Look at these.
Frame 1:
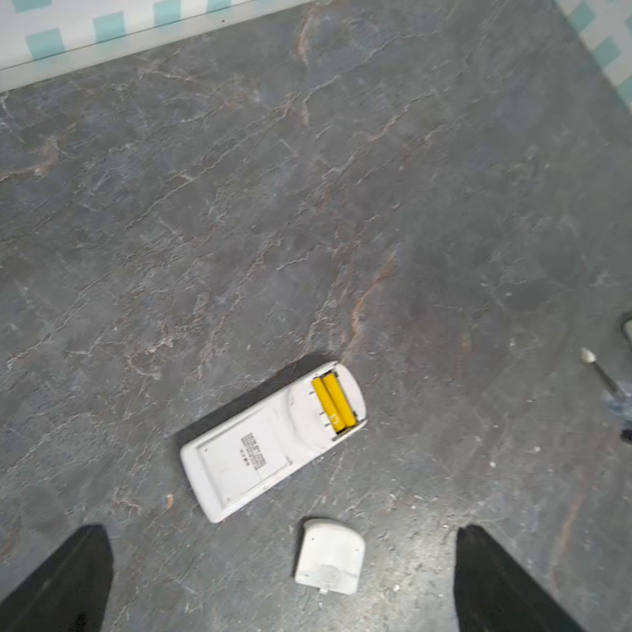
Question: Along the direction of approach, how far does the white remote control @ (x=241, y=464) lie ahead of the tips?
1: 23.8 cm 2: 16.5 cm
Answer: 2

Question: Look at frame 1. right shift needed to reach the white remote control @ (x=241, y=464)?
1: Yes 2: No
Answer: 2

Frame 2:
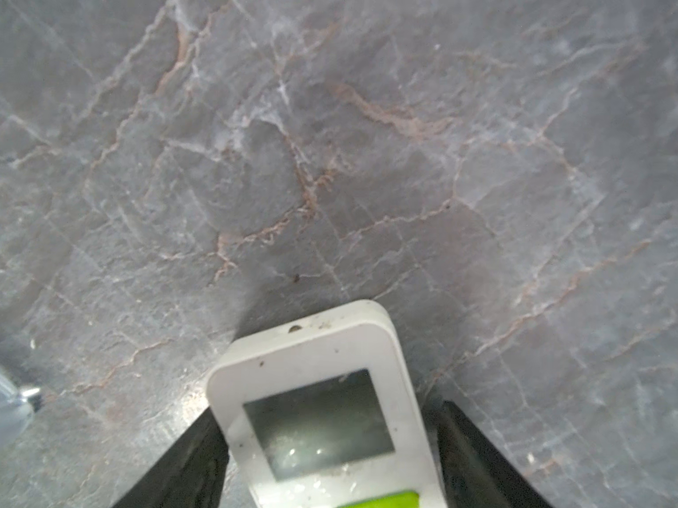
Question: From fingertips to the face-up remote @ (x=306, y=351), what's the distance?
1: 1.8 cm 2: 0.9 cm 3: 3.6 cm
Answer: 3

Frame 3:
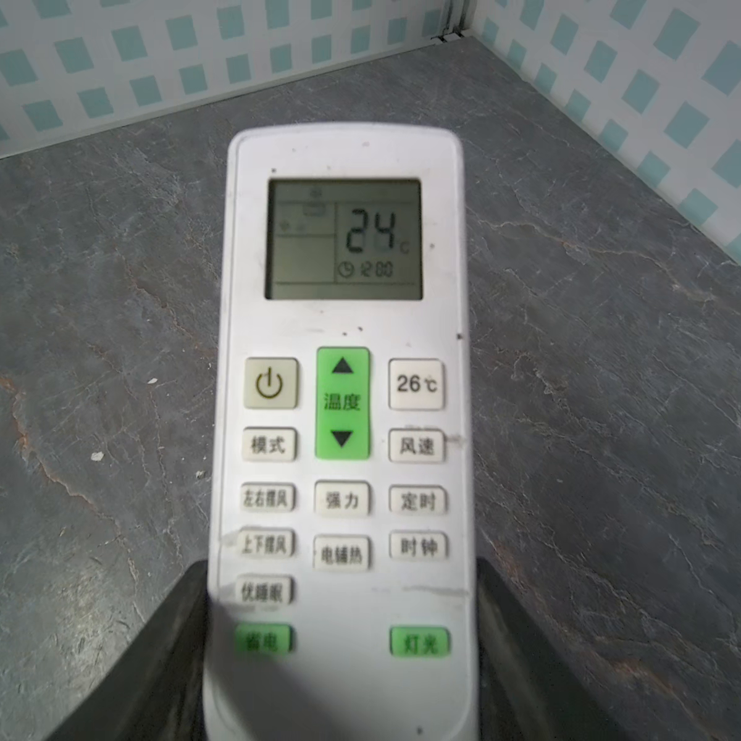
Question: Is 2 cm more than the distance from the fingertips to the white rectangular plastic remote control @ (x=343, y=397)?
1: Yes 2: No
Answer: 2

